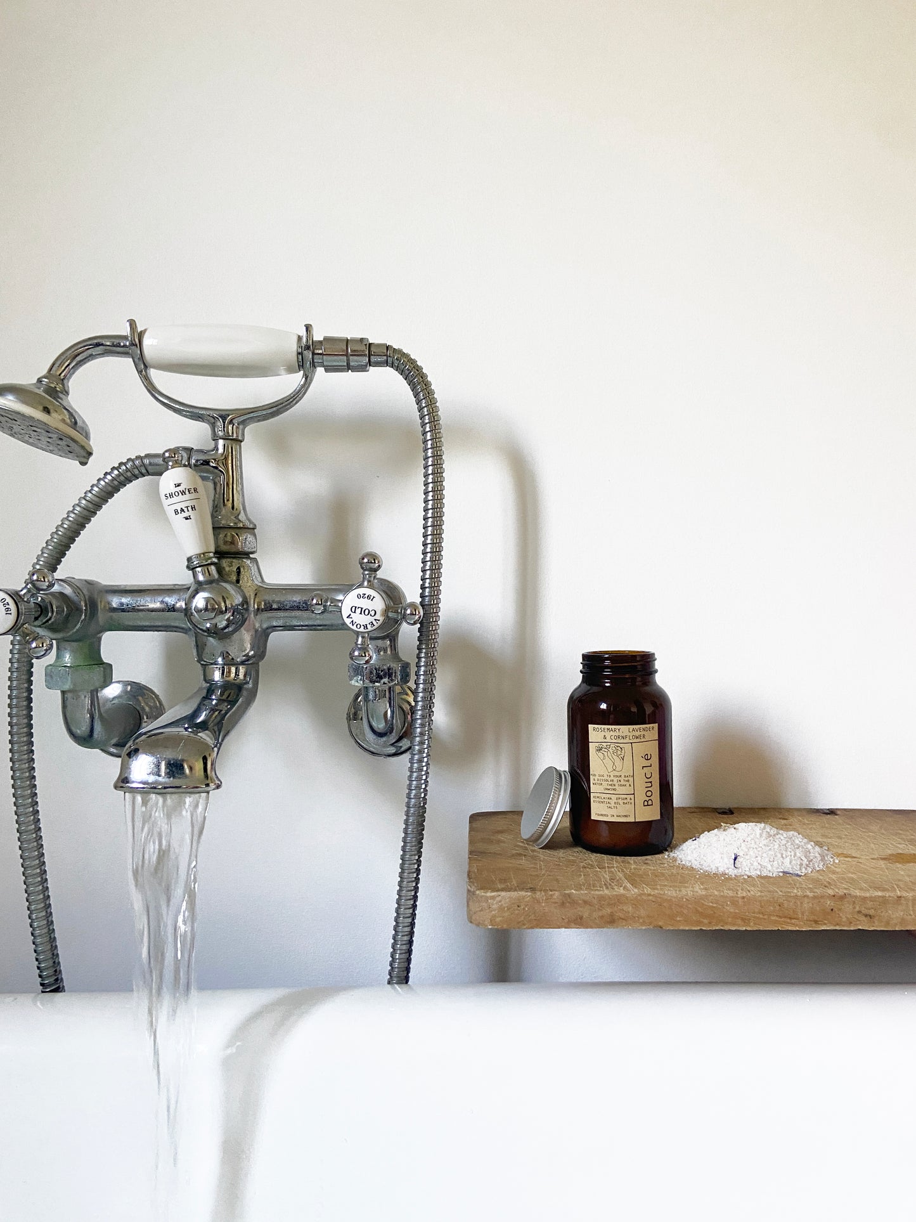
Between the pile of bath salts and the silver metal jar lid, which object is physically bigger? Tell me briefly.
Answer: It'd be the pile of bath salts.
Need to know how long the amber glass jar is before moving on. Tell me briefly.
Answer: Roughly 13.1 centimetres at its longest.
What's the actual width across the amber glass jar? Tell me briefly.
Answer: About 6.2 centimetres across.
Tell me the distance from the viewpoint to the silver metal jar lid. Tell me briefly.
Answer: It's roughly 66.2 centimetres from the lens.
